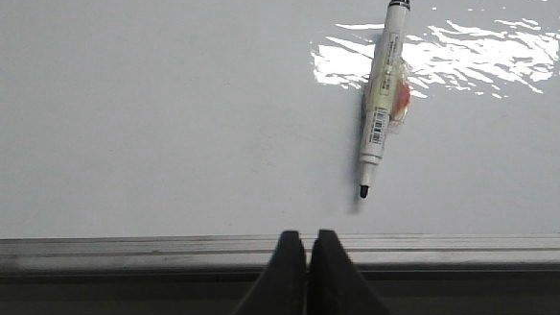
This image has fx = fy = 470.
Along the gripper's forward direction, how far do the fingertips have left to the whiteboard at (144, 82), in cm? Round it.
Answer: Close to 22cm.
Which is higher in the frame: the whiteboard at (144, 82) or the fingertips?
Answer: In the frame, the whiteboard at (144, 82) appears higher than the fingertips.
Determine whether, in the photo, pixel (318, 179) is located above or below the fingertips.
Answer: Pixel (318, 179) appears above the fingertips in the photo.
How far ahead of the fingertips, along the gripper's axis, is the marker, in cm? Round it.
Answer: Roughly 19cm ahead of the tips.
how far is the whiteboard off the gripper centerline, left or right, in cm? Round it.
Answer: About 11cm to the left, I think.
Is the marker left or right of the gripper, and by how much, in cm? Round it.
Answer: It's 5cm to the right.
